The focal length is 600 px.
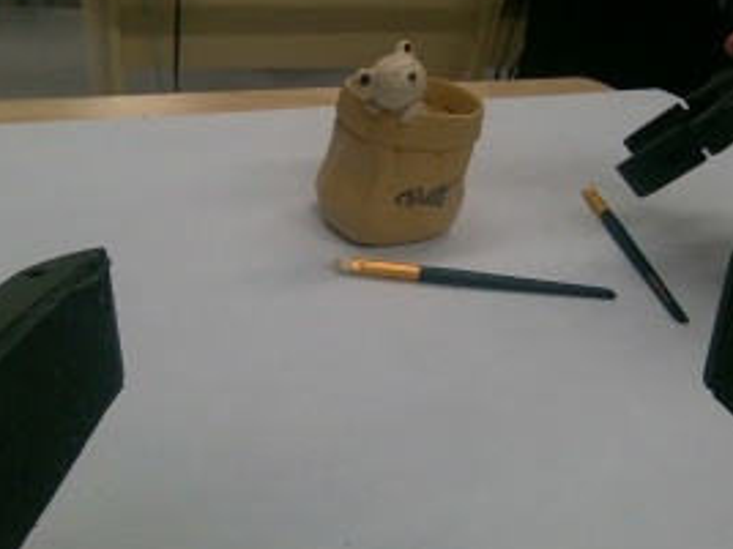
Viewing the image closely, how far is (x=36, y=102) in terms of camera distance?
46.3cm

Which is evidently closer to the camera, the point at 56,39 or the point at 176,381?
the point at 176,381

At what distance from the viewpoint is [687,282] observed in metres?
0.352

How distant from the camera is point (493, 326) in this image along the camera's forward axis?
0.289 meters

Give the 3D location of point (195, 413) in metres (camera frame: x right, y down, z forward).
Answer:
(-0.063, 0.051, 0.217)

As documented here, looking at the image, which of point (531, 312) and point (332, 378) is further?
point (531, 312)

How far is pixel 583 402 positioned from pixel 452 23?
73.36 inches

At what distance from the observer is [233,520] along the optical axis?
18.6 centimetres

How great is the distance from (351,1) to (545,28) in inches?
21.73

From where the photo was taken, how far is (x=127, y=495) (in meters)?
0.187

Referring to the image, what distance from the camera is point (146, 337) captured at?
0.806ft

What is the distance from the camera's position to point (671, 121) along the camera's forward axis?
377mm

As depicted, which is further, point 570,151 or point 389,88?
point 570,151

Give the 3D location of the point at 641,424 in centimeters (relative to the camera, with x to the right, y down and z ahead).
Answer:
(11.4, 6.2, 25.0)

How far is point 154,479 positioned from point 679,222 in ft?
1.243

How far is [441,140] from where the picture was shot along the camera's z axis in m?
0.300

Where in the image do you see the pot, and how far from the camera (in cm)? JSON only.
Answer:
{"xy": [400, 143], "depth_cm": 29.3}

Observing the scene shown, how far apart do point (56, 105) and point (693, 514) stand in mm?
492
